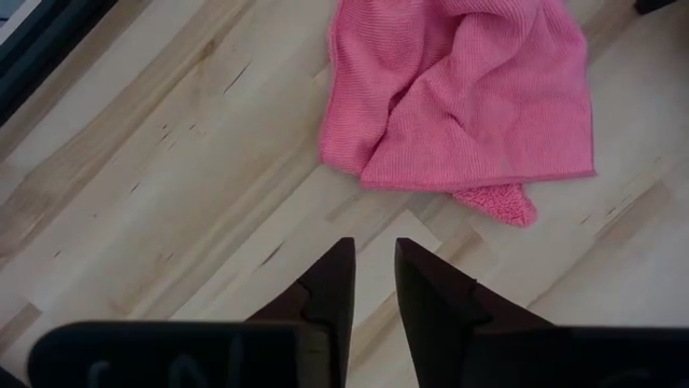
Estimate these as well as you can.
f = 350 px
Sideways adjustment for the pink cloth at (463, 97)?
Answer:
Estimate: 68 mm right.
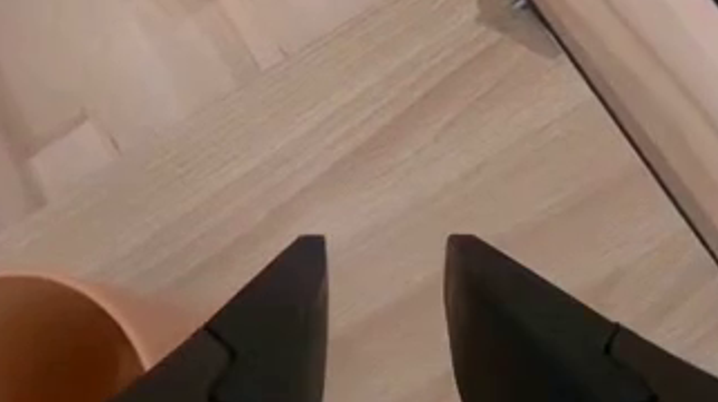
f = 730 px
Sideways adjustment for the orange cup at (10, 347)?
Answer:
Estimate: 116 mm left.
